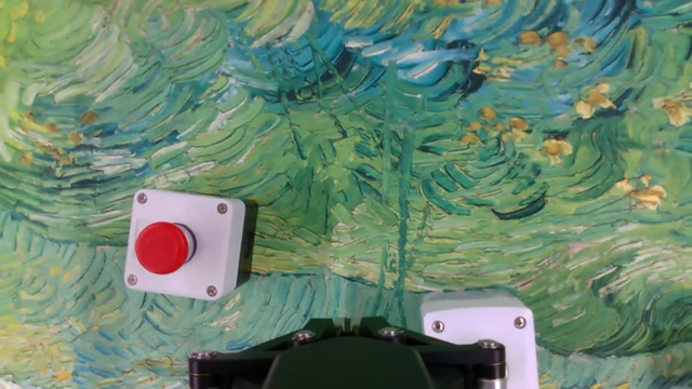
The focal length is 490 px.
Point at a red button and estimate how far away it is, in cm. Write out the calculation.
Location: (164, 246)
Edges: (164, 223), (164, 273)
Span in the image = 273 - 223 = 50 px
Actual span ≈ 3.4 cm
Depth = focal length × actual span / span in the image = 490 × 3.4 / 50 = 33.3 cm
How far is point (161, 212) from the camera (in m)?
0.350
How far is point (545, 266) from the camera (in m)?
0.390
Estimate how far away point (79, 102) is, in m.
0.428
